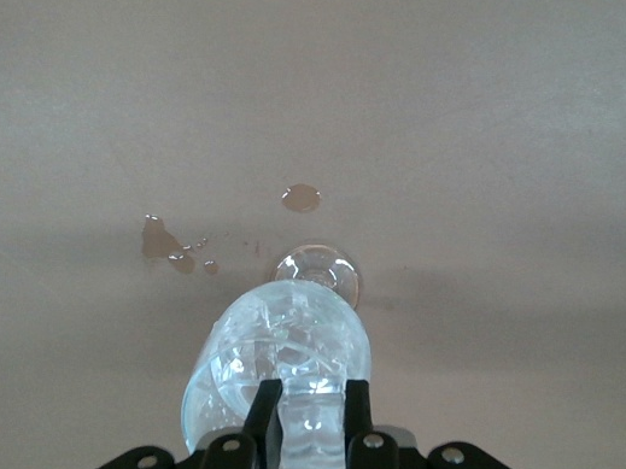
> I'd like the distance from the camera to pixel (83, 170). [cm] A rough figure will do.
About 37 centimeters.
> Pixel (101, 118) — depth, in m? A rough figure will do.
I'd say 0.37 meters.
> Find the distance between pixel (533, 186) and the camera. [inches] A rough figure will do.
Approximately 13 inches.
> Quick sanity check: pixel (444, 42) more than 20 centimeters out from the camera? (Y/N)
Y.
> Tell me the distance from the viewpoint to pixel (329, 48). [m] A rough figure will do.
It's about 0.34 meters away.
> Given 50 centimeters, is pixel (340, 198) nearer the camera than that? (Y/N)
Y.
